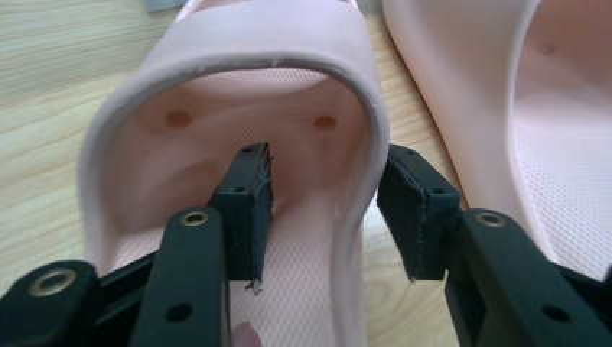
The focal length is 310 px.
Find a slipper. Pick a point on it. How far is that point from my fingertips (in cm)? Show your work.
Where the fingertips would meet: at (319, 160), depth ≈ 10.8 cm
Slipper: at (300, 97), depth ≈ 13.3 cm
Forward = object depth - fingertip depth = 13.3 - 10.8 = 2.5 cm
Right of the fingertips ≈ -0.7 cm
Down from the fingertips ≈ -2.7 cm
Straight-line distance = √(forward² + right² + down²) = √(2.5² + (-0.7)² + (-2.7)²) = 3.7 cm
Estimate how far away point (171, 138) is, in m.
0.119
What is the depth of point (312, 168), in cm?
13.2
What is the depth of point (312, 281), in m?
0.106
